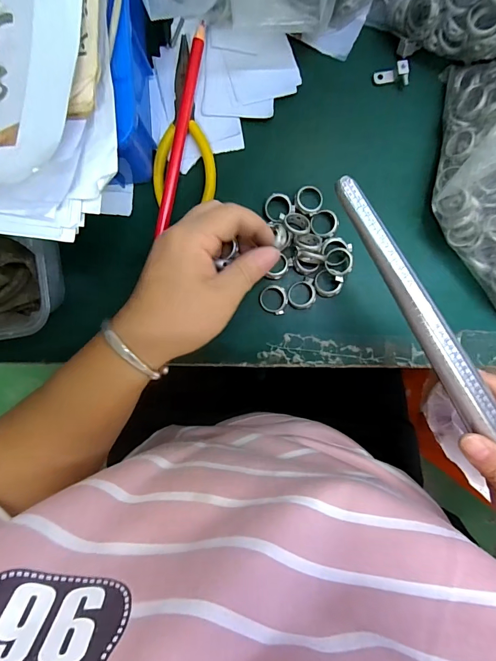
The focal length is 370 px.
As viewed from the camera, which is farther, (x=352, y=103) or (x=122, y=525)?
(x=352, y=103)

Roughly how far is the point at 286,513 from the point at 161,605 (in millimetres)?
76

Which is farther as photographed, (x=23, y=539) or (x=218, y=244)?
(x=218, y=244)

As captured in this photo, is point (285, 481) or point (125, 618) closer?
point (125, 618)

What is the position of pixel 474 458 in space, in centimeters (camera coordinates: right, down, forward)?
(13.6, 7.7, 22.3)

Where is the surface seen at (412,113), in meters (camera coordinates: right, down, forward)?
(0.127, -0.168, 0.286)

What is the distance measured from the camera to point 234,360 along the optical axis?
29.6cm

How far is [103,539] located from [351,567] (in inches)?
4.81

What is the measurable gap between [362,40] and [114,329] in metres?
0.287

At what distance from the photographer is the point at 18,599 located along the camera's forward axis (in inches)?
5.59

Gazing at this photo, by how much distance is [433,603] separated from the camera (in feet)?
0.581

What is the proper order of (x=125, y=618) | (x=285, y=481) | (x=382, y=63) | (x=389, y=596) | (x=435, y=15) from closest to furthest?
(x=125, y=618) < (x=389, y=596) < (x=285, y=481) < (x=435, y=15) < (x=382, y=63)

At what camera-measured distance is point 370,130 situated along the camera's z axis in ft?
0.945

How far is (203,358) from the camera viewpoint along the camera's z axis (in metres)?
0.289

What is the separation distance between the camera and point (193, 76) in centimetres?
27.0

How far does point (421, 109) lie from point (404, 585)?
0.319m

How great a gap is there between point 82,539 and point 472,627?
181 mm

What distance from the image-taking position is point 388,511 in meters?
0.211

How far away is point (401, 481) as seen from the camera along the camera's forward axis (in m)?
0.332

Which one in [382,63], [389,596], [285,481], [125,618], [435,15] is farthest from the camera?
[382,63]

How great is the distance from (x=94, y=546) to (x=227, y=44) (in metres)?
0.340

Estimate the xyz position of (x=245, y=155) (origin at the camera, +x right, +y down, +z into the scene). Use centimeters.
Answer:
(-0.2, -13.7, 28.9)

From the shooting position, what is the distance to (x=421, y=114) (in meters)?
0.285
